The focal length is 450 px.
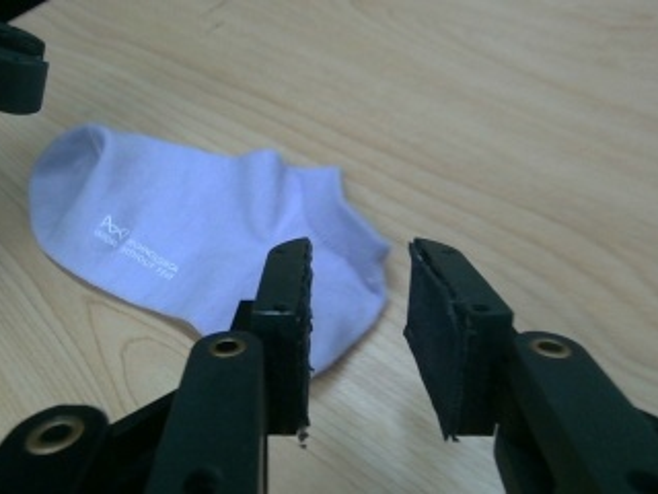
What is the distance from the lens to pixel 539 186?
18.0 cm

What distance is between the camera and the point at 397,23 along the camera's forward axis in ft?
0.859

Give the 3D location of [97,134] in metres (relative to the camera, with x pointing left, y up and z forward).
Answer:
(0.113, 0.055, 0.216)

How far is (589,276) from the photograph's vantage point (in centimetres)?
15.5

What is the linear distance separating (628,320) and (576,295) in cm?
1.6

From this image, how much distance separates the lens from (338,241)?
0.168m

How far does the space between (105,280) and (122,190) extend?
0.149ft

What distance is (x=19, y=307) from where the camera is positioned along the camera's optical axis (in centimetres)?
18.2

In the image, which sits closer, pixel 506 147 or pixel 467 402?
pixel 467 402

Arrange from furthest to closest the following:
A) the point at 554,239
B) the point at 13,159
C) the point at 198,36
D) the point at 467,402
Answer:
the point at 198,36 → the point at 13,159 → the point at 554,239 → the point at 467,402

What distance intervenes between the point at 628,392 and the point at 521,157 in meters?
0.100

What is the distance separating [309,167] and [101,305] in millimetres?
105

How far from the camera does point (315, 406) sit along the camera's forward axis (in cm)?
14.3

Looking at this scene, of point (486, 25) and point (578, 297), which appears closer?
point (578, 297)

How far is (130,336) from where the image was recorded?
0.167 meters

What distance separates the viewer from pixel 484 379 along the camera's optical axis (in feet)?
0.246

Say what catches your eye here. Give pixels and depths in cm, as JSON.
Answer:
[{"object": "sock", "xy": [186, 248], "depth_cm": 18.4}]

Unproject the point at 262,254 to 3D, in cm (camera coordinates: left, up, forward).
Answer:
(2.6, -0.3, 17.3)
